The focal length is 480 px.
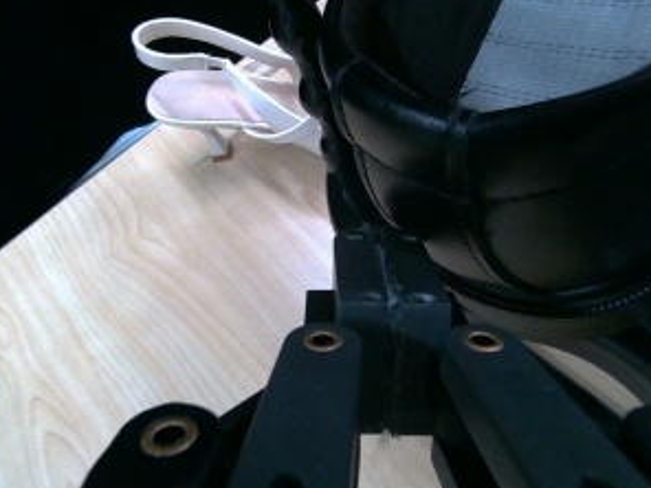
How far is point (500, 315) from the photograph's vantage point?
0.482 feet

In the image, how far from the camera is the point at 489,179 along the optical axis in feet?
0.323

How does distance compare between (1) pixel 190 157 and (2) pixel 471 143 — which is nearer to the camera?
(2) pixel 471 143

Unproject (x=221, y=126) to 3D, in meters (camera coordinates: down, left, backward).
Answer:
(-0.079, 0.069, -0.319)

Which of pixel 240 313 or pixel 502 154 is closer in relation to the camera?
pixel 502 154

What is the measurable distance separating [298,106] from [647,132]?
236 millimetres

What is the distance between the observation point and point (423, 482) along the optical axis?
0.229 metres

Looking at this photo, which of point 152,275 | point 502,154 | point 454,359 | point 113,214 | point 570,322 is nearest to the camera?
point 454,359

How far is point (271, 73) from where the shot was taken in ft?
1.052

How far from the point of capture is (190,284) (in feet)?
1.064

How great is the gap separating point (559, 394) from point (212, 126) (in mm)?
296

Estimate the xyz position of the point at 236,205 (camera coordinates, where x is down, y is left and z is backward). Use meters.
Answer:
(-0.028, 0.064, -0.348)

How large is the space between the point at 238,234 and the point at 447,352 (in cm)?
27.4

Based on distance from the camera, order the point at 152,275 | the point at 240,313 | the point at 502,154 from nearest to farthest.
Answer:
the point at 502,154
the point at 240,313
the point at 152,275

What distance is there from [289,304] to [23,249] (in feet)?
0.788

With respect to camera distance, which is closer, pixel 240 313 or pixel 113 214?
pixel 240 313

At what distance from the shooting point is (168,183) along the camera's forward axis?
379 mm

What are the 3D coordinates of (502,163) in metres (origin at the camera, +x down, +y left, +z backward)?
(-0.016, -0.035, -0.094)

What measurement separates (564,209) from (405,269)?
40 mm

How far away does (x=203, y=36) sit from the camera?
12.21 inches

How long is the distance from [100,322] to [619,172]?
325 millimetres

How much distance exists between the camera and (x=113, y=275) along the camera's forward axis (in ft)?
1.137

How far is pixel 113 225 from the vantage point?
37.3 cm
